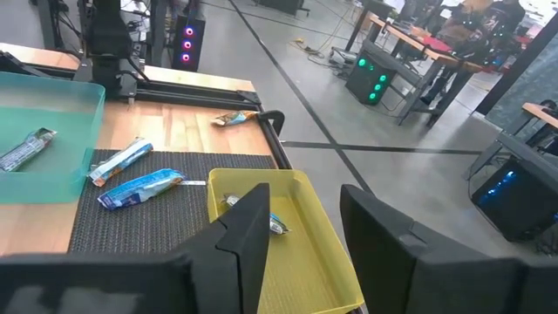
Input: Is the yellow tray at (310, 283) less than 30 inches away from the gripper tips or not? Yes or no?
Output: yes
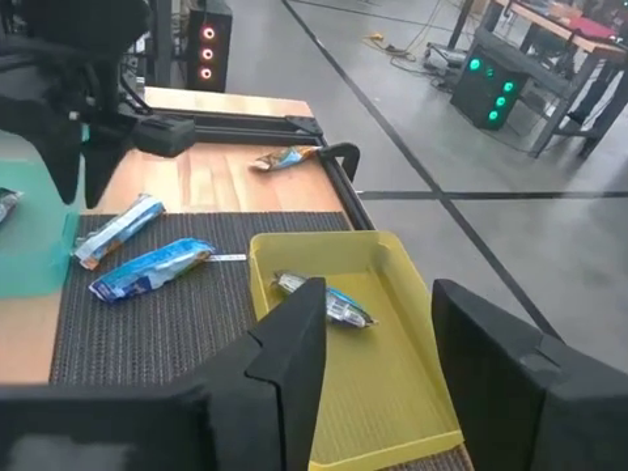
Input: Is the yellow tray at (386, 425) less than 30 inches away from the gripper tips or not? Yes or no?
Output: yes
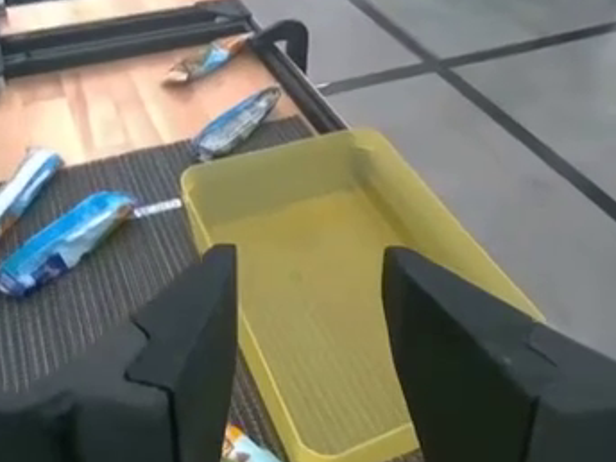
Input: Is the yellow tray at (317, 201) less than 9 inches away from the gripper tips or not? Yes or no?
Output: no
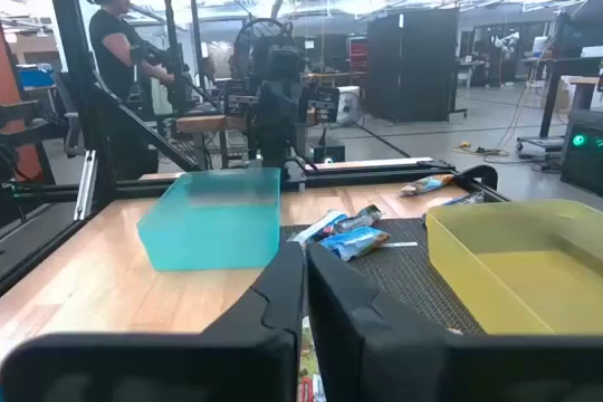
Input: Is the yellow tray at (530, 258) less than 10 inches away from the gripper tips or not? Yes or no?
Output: no
